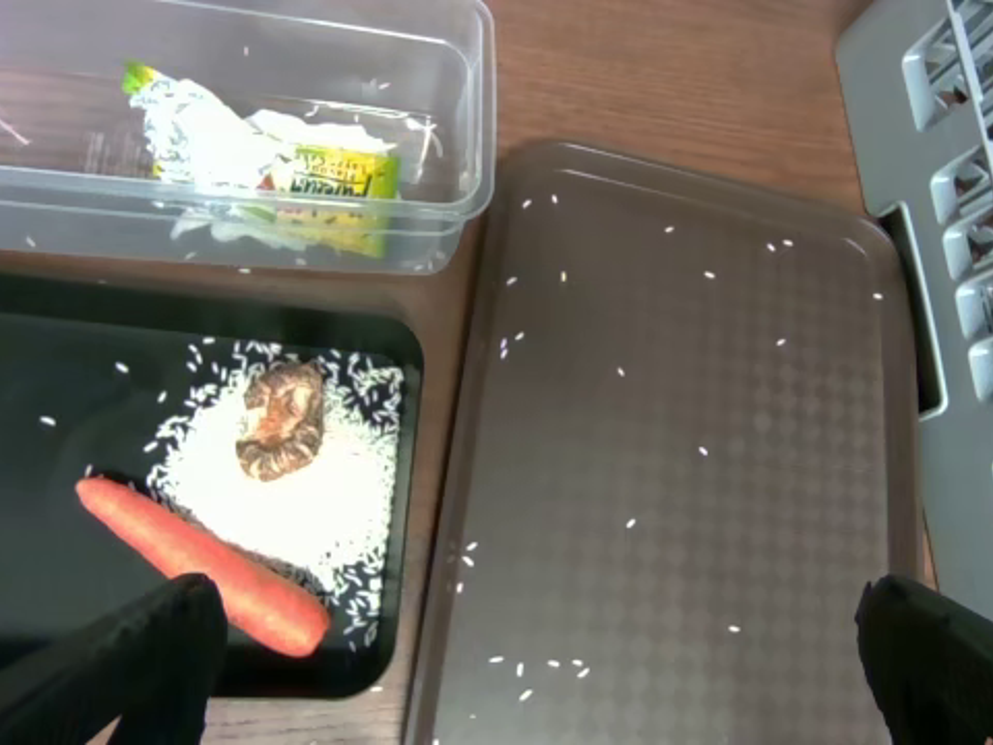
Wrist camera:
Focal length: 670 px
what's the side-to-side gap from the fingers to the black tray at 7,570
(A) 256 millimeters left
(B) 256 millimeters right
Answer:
(A)
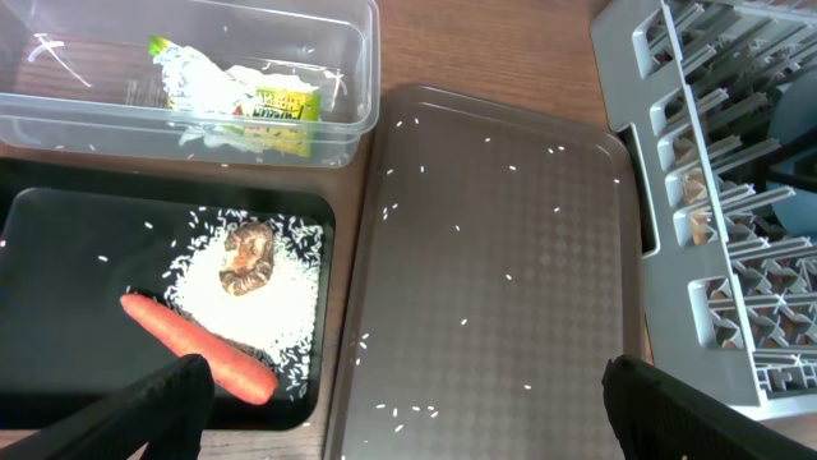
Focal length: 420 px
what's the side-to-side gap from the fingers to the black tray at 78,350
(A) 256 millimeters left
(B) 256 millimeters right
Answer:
(A)
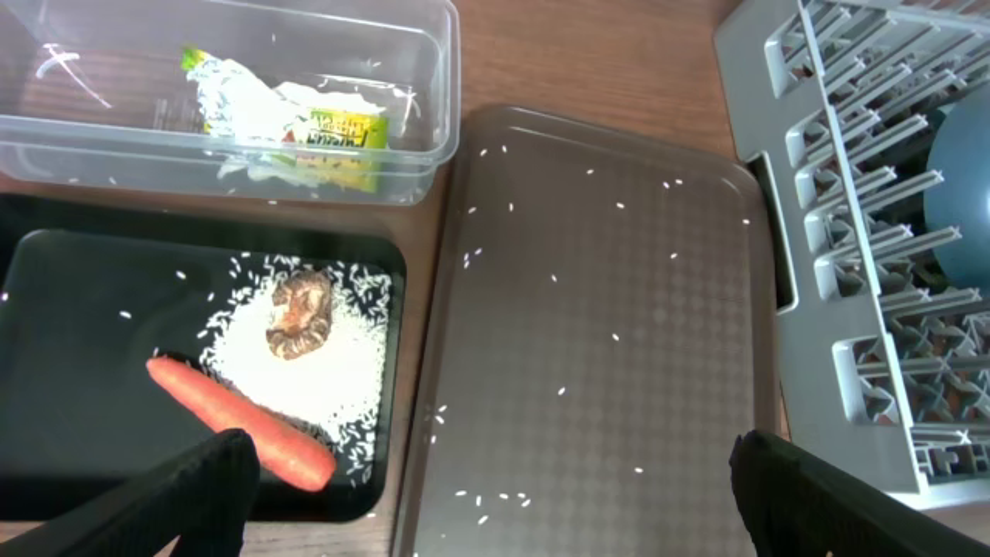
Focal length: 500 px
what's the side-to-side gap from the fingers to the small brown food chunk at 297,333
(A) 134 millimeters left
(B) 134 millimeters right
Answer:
(A)
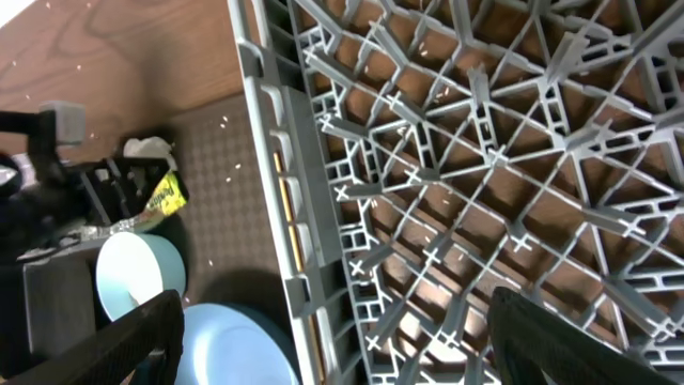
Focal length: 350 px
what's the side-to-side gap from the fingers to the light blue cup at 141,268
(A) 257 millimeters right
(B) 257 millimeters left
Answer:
(B)
